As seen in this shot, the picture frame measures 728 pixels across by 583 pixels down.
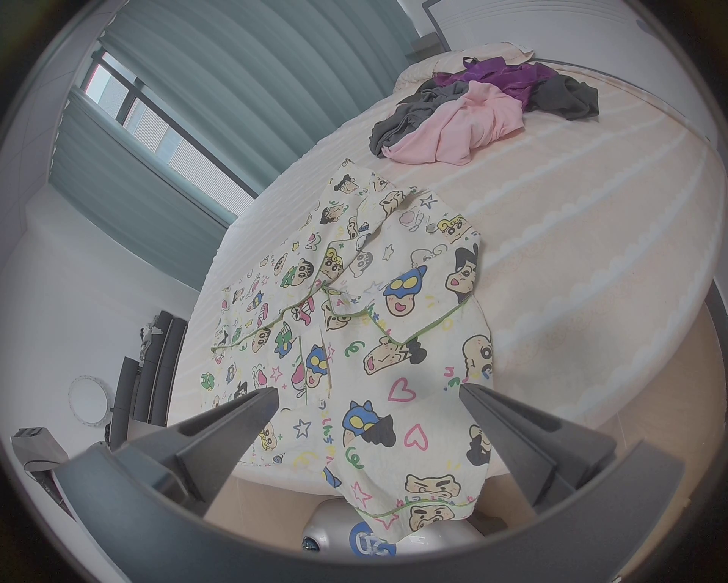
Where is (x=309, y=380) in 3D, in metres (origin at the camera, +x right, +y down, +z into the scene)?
(-0.066, 0.107, 0.220)

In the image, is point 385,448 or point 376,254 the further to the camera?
point 376,254

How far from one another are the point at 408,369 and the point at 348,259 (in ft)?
0.592

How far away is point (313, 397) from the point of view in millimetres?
203

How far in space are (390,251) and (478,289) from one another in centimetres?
11.7

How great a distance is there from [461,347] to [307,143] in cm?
170.9

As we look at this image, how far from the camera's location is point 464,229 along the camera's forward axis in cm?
19.2

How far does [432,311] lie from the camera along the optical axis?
173 millimetres

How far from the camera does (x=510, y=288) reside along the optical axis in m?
0.150

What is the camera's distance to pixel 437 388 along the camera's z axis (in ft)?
0.463

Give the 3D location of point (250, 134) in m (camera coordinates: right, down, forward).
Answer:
(-0.855, -1.181, 1.106)

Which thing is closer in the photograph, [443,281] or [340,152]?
[443,281]

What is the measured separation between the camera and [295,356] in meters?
0.249

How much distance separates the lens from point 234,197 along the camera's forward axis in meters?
1.507

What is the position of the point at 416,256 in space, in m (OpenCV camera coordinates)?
(0.062, -0.040, 0.220)

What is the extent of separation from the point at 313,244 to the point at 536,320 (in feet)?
1.088

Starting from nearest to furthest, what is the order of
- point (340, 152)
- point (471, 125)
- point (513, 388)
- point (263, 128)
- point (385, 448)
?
1. point (513, 388)
2. point (385, 448)
3. point (471, 125)
4. point (340, 152)
5. point (263, 128)

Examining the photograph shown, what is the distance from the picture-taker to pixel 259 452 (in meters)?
0.203

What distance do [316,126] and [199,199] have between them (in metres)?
1.200

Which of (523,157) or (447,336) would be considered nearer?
(447,336)

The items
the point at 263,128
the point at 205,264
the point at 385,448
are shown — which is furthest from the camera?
the point at 205,264

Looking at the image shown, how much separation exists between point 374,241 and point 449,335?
174mm

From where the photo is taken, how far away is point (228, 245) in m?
0.960
